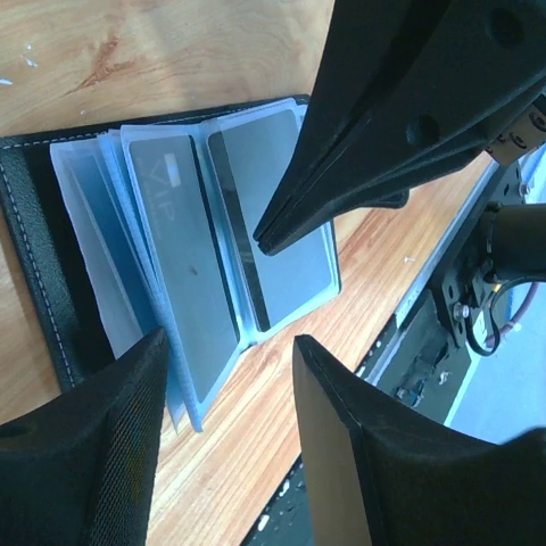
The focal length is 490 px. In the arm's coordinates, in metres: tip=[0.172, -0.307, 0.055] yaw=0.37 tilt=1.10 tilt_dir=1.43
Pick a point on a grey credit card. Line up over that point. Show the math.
Grey credit card: pixel (162, 156)
Going straight down, the gripper lands at: (190, 333)
Gap right in the image ≈ -0.012 m
Gap up in the image ≈ 0.057 m
Image right, in the arm's axes = (cos(yaw), sin(yaw)) = (cos(0.37), sin(0.37)) = (0.932, 0.362)
Image up, in the arm's axes = (-sin(yaw), cos(yaw)) = (-0.362, 0.932)
Move = gap right × image right + gap up × image up = -0.012 × (0.932, 0.362) + 0.057 × (-0.362, 0.932) = (-0.032, 0.049) m
New position = tip + move = (0.172, -0.307) + (-0.032, 0.049) = (0.140, -0.258) m
Length of the move = √((-0.032)² + 0.049²) = 0.059 m
Lined up to begin with (within 0.02 m)? 0.059 ≥ 0.02, so no
